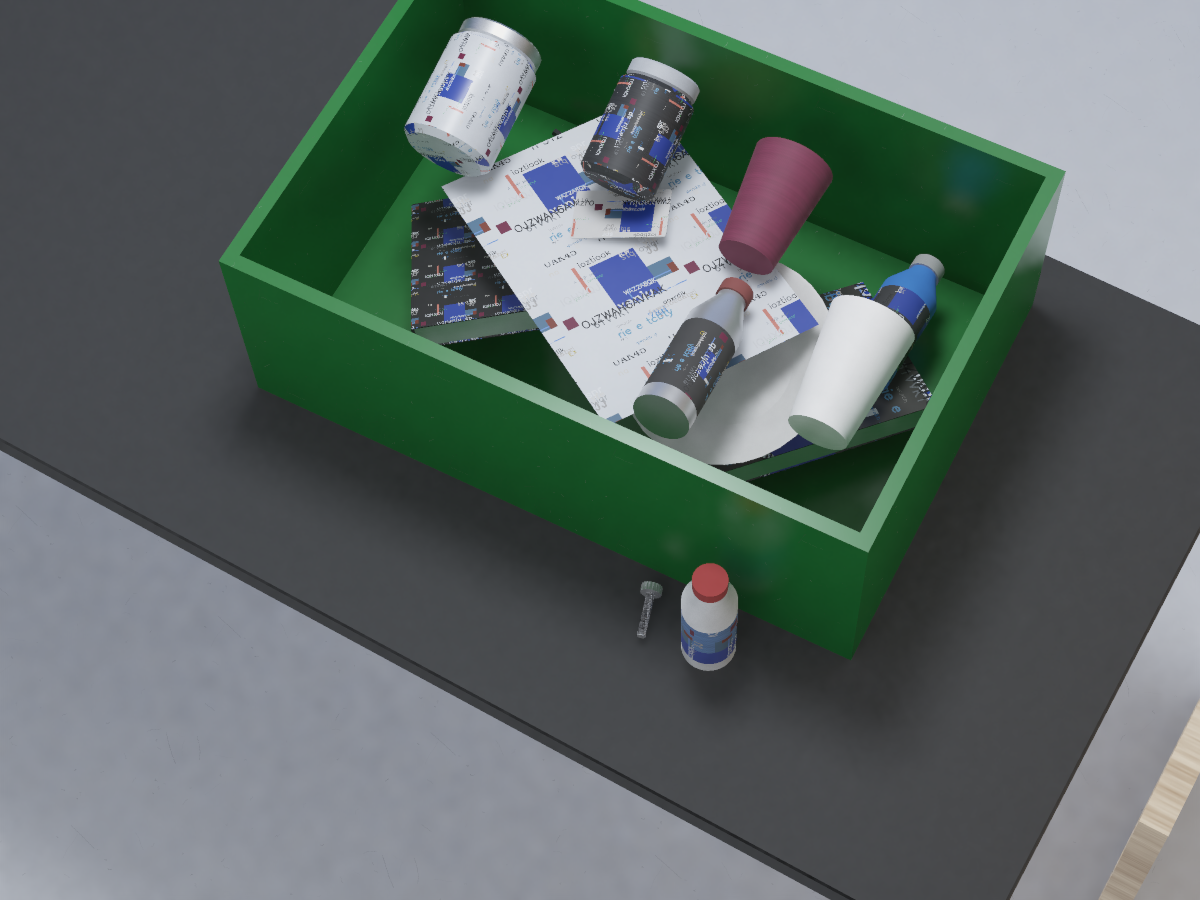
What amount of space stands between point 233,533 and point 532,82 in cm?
48.2

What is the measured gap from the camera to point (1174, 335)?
226.6 centimetres

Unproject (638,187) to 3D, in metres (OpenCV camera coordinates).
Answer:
(0.033, -0.226, 2.122)

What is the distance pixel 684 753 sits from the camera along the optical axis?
6.865 ft

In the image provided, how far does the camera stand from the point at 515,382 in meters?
2.011

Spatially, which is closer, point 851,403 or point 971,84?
point 851,403

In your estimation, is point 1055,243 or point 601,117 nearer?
point 601,117

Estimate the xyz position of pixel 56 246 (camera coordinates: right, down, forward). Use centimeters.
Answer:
(-51.8, -19.4, 234.6)

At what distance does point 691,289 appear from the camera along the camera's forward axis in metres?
2.133

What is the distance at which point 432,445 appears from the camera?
2.182 metres

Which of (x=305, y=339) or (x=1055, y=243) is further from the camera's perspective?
(x=1055, y=243)

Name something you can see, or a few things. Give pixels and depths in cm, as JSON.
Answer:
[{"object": "jar", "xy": [473, 97], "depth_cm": 214.4}]

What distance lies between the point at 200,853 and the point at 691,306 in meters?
1.034

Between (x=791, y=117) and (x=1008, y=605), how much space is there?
0.473 meters

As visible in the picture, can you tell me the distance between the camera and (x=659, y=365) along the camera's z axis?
2.029 metres

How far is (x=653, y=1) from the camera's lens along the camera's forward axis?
332.7 cm

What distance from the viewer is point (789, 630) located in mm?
2138

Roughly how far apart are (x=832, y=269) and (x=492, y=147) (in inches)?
14.09
